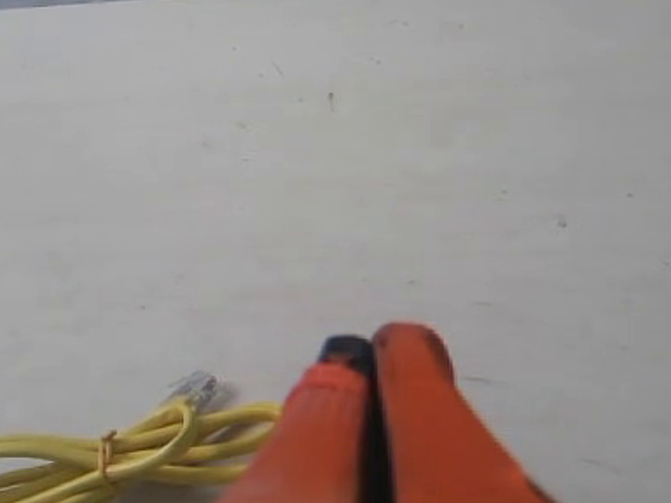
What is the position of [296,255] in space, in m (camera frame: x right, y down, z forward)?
(-0.019, 0.002, 0.414)

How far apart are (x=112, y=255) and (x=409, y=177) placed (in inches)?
6.12

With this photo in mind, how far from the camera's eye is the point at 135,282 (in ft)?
1.357

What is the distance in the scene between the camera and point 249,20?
636mm

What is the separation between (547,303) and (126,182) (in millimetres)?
243

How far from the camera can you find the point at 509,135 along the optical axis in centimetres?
47.2

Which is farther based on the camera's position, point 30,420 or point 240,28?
point 240,28

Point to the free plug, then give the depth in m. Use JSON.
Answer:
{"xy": [196, 390], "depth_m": 0.348}

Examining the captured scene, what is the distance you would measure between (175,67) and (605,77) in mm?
285

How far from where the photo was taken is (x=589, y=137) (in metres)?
0.460

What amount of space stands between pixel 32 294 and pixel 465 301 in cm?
20.3

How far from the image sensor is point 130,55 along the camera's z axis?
61.1 cm

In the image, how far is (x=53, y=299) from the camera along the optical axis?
0.411 meters

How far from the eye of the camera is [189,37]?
623mm

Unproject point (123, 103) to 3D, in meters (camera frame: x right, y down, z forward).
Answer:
(-0.136, -0.095, 0.554)

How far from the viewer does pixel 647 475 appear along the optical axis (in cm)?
30.1

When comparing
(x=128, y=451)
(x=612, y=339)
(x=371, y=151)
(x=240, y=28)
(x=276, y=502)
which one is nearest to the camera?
(x=276, y=502)

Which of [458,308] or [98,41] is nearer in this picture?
[458,308]
